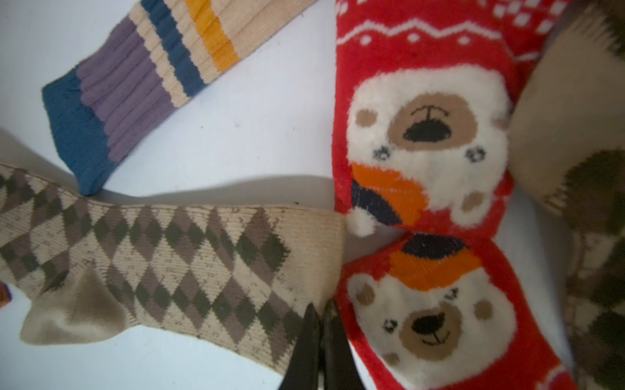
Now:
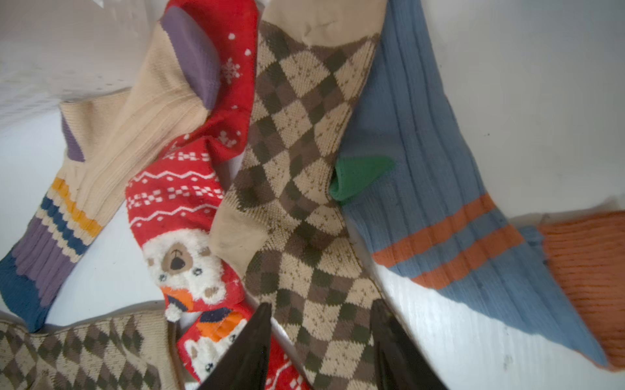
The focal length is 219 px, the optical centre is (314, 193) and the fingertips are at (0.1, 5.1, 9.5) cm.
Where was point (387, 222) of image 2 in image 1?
out of view
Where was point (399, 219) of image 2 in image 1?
out of view
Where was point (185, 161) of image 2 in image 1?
out of view
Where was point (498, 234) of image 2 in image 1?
out of view
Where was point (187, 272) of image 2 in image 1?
[454, 152]
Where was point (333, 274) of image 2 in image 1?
out of view
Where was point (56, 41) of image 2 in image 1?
out of view
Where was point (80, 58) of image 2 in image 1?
out of view
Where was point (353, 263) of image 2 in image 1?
out of view
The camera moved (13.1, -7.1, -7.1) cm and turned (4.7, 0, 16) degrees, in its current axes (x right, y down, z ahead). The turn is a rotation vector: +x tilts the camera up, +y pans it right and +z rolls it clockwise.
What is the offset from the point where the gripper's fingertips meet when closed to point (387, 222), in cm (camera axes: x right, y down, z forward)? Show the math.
Same point in image 1: out of view, so can't triangulate
Depth ≈ 13.2 cm
Right of the camera = (x − centre x) × depth ÷ focal length = (387 − 314) × 13.2 ÷ 219 = 4.4 cm
Down from the camera = (y − centre y) × depth ÷ focal length = (222 − 193) × 13.2 ÷ 219 = 1.7 cm
From the fingertips = (right, down, depth) − fingertips = (4.4, 1.7, 13.2) − (0.1, 5.1, 9.5) = (4.3, -3.4, 3.7) cm
Between the fingers? no
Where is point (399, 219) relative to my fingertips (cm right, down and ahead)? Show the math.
Same point in image 1: out of view, so can't triangulate
Depth ≈ 12.9 cm
Right of the camera = (x − centre x) × depth ÷ focal length = (399 − 314) × 12.9 ÷ 219 = 5.0 cm
Down from the camera = (y − centre y) × depth ÷ focal length = (219 − 193) × 12.9 ÷ 219 = 1.5 cm
From the fingertips = (right, down, depth) − fingertips = (5.0, 1.5, 12.9) − (0.1, 5.1, 9.5) = (4.9, -3.6, 3.4) cm
Between the fingers? no
